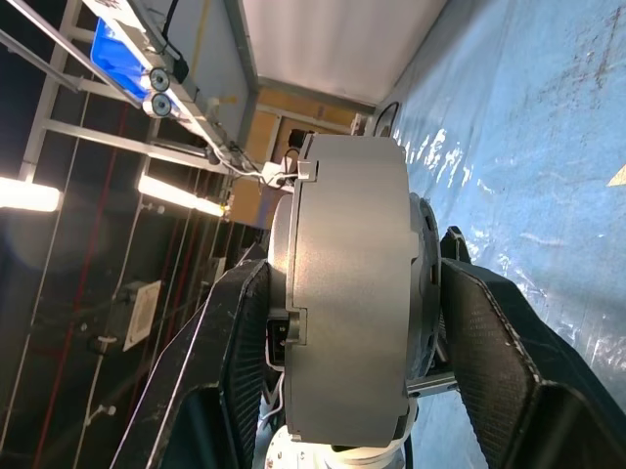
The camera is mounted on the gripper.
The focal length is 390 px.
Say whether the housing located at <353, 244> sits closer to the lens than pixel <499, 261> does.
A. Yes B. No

A.

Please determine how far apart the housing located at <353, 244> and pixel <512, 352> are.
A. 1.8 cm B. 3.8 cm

B.

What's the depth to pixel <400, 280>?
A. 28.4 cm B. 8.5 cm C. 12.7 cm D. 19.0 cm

B.

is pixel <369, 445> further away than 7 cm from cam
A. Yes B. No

A.

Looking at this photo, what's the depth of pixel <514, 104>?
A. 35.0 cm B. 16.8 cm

A.

